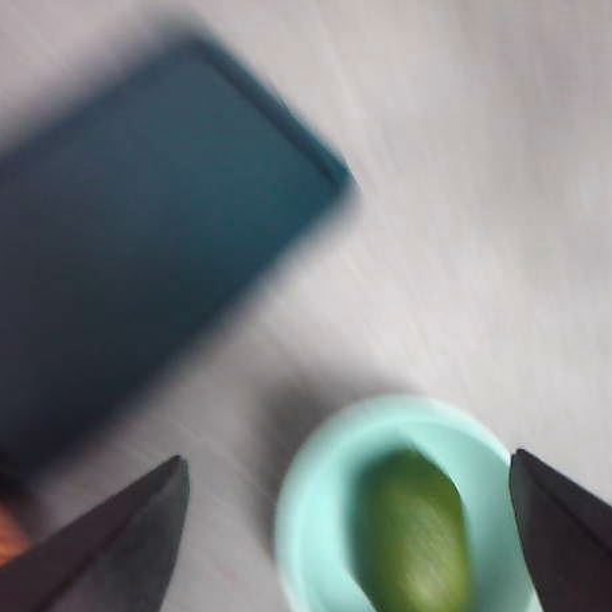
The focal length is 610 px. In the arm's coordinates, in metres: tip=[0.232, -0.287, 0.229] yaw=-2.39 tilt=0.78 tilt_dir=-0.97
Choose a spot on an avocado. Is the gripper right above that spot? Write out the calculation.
Avocado: at (414, 577)
Going straight down, the gripper lands at: (296, 542)
Error right in the picture: about 0.052 m
Error up in the picture: about -0.018 m
Picture right, in the arm's axes = (cos(yaw), sin(yaw)) = (cos(-2.39), sin(-2.39)) = (-0.731, -0.683)
Picture up, in the arm's axes = (-sin(yaw), cos(yaw)) = (0.683, -0.731)
Move = error right * picture right + error up * picture up = 0.052 * (-0.731, -0.683) + (-0.018) * (0.683, -0.731) = (-0.050, -0.022) m
Goal = tip + move = (0.232, -0.287) + (-0.050, -0.022) = (0.182, -0.309) m
Distance to move = sqrt((-0.050)^2 + (-0.022)^2) = 0.055 m
Lined up (within 0.02 m)? 0.055 >= 0.02, so no
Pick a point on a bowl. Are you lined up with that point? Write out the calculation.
Bowl: at (331, 605)
Going straight down, the gripper lands at: (296, 542)
Error right in the picture: about 0.018 m
Error up in the picture: about -0.029 m
Picture right, in the arm's axes = (cos(yaw), sin(yaw)) = (cos(-2.39), sin(-2.39)) = (-0.731, -0.683)
Picture up, in the arm's axes = (-sin(yaw), cos(yaw)) = (0.683, -0.731)
Move = error right * picture right + error up * picture up = 0.018 * (-0.731, -0.683) + (-0.029) * (0.683, -0.731) = (-0.033, 0.009) m
Goal = tip + move = (0.232, -0.287) + (-0.033, 0.009) = (0.199, -0.278) m
Distance to move = sqrt((-0.033)^2 + 0.009^2) = 0.034 m
Lined up (within 0.02 m)? 0.034 >= 0.02, so no
